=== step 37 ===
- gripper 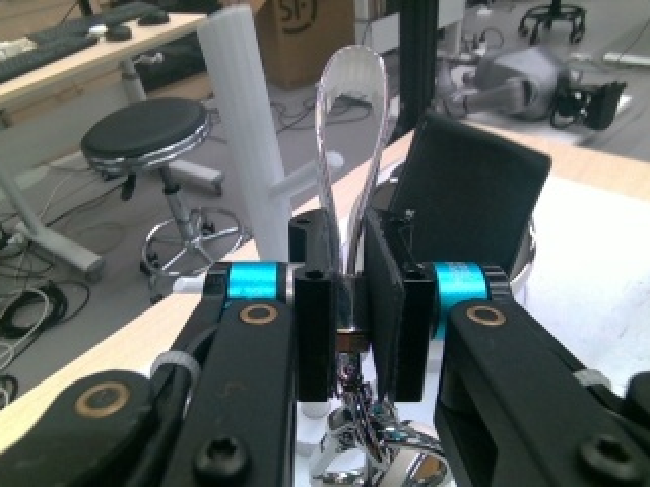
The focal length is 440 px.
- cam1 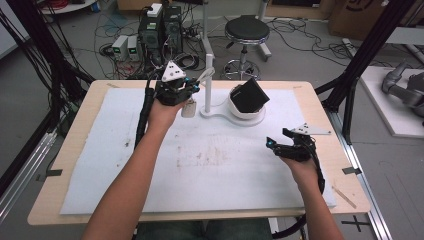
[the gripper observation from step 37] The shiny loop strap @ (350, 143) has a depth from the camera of 1.88 meters.
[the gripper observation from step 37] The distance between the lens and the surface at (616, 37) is 2.35 meters.
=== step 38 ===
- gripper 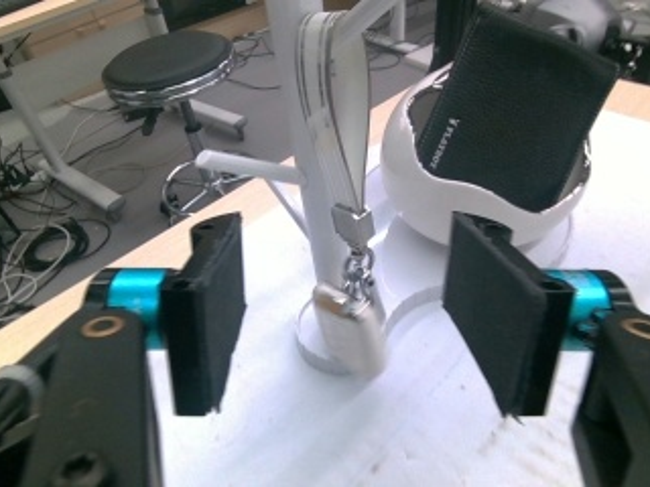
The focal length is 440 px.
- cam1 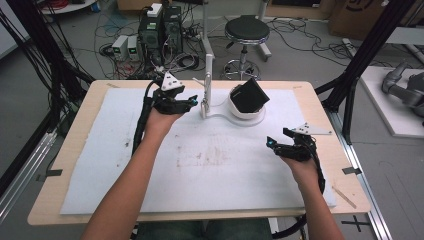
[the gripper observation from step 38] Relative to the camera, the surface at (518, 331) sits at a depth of 0.08 meters.
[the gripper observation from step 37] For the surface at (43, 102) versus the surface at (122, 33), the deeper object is the surface at (43, 102).
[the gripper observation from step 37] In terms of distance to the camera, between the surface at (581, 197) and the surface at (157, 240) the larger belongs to the surface at (157, 240).
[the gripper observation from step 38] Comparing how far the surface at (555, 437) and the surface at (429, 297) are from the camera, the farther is the surface at (429, 297).
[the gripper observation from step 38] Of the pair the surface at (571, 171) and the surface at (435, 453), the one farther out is the surface at (571, 171).
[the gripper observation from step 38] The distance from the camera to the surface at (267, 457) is 0.24 meters.
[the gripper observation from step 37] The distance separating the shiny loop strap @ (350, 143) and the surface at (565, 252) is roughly 1.54 meters.
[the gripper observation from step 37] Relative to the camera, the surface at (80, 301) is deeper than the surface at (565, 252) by 0.91 meters.
